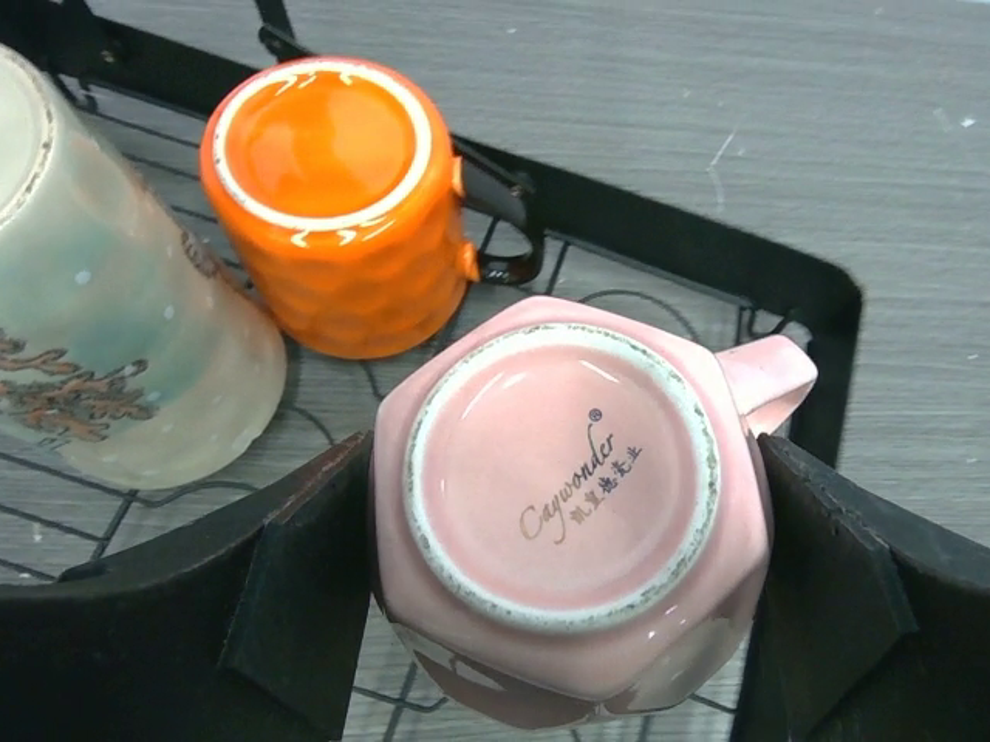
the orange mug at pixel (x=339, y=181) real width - 8.2 cm
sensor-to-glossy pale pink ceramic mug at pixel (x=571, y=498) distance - 10.1 cm
